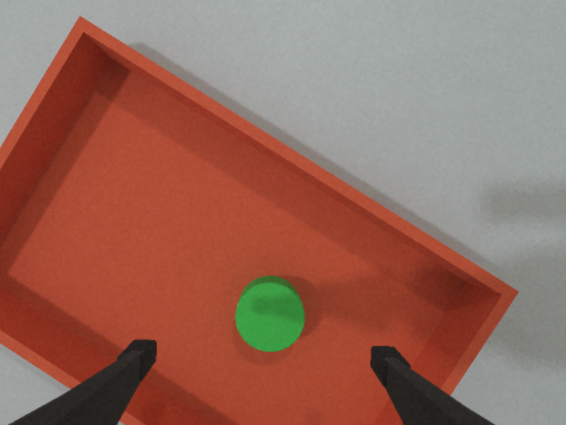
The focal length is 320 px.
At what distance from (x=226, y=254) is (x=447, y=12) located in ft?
0.742

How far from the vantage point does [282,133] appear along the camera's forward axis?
0.748ft

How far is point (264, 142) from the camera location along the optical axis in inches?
7.50

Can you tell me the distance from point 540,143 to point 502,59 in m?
0.063

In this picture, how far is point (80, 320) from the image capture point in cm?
22.0

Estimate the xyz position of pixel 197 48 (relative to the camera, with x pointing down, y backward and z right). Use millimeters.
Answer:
(-115, -224, -61)

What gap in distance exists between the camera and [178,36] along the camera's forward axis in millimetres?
224

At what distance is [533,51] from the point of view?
236mm

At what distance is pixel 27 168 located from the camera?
202mm

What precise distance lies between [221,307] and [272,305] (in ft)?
0.143

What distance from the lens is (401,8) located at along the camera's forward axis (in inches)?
9.10

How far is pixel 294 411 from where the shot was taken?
22.8cm

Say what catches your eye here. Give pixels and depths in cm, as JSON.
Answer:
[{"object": "cylinder", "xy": [270, 314], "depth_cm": 20.3}, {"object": "tray", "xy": [179, 246], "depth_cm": 22.2}]

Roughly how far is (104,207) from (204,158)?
3.11 inches

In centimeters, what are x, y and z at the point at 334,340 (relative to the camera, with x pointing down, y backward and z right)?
(8.9, -22.9, 3.4)
